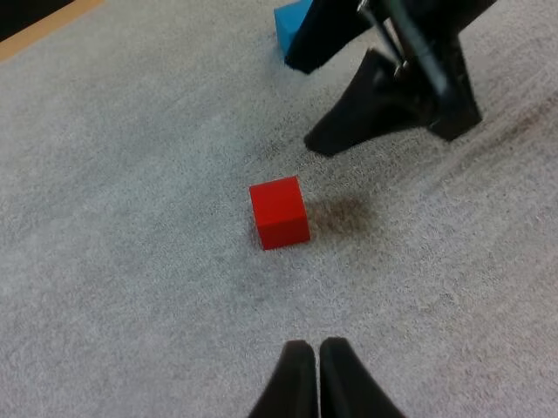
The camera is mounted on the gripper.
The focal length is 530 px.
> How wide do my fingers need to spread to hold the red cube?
about 3.8 cm
